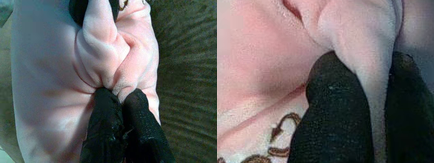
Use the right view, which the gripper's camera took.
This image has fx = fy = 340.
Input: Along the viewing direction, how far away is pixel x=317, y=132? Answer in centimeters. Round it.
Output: It's about 7 cm away.
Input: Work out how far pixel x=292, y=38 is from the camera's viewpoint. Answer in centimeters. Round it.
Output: 10 cm or so.
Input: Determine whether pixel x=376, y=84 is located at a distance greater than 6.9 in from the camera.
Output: no
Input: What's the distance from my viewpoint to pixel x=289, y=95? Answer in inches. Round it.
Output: 4 in.
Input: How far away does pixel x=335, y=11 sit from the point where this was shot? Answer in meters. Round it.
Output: About 0.08 m from the camera.
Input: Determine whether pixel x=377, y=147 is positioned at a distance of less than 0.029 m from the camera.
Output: no
